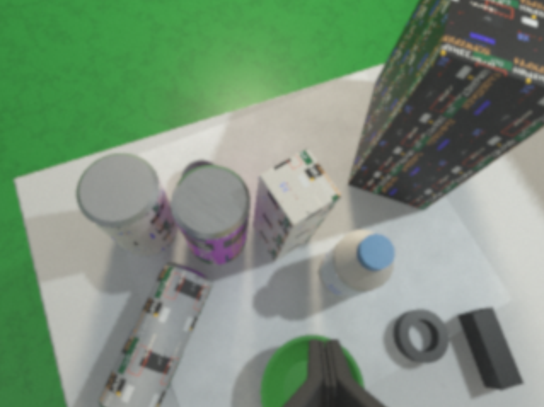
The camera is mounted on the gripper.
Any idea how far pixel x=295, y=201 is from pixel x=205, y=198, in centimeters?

7.7 centimetres

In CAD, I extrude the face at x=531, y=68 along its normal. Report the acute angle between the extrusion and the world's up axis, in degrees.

0°

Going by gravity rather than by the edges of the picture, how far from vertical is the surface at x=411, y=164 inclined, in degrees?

0°

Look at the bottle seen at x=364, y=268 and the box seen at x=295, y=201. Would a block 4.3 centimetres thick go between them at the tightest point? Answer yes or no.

No

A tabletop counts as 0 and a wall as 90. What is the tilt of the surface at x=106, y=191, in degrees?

0°

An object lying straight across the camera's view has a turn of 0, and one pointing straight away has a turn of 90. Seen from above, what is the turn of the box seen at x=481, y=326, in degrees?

77°

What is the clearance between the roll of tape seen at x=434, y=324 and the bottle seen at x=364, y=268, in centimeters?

4.7 centimetres

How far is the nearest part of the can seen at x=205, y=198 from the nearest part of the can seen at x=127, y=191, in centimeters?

1.0 centimetres

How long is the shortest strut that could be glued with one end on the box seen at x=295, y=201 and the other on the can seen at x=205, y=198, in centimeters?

0.7 centimetres

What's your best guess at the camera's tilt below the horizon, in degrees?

70°

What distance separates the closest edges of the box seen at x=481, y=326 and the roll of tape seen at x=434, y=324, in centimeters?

2.6 centimetres

